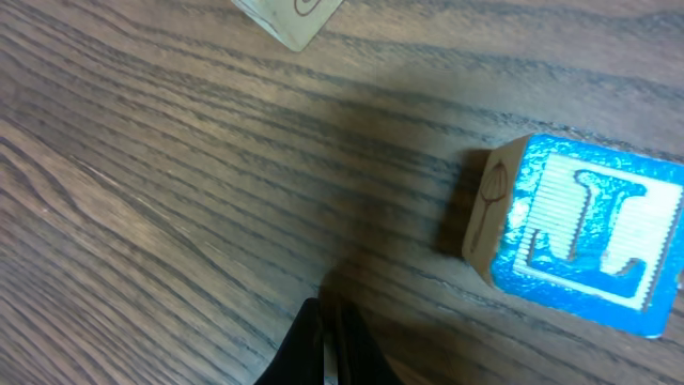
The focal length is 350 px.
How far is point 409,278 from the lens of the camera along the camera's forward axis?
0.095 metres

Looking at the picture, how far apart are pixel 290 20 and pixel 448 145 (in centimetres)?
5.2

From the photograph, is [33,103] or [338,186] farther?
[33,103]

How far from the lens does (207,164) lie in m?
0.107

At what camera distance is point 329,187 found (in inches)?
3.91

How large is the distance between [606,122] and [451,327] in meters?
0.066

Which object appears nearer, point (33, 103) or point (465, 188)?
point (465, 188)

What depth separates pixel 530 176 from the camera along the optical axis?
62 mm

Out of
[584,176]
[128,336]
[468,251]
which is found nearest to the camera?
[584,176]

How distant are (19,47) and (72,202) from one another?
0.191 feet

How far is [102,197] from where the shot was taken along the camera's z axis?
0.114 meters

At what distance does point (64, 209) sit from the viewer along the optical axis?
0.116 m

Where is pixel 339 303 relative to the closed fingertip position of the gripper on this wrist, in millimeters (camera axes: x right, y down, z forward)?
(0, -3, 4)

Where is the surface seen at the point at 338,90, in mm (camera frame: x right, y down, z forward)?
(0, -29, 99)

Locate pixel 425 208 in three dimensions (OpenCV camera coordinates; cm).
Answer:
(2.4, 0.5, 9.5)

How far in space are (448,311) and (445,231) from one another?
2.2cm

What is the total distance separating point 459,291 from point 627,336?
0.041 m

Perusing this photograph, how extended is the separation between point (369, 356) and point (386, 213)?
4.2 cm

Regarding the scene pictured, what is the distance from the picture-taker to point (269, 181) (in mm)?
103

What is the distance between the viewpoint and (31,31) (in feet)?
0.392

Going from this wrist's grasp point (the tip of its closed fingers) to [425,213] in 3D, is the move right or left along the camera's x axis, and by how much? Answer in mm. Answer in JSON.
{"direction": "right", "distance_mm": 24}

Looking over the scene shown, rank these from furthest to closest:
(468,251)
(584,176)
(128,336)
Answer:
(128,336) > (468,251) > (584,176)

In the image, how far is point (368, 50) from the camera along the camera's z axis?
98 millimetres

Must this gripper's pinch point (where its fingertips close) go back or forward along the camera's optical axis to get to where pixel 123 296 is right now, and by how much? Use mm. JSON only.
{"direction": "forward", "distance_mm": 17}

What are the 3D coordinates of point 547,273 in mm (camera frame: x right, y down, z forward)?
(37, 15, 62)

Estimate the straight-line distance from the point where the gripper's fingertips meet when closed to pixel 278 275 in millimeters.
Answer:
22
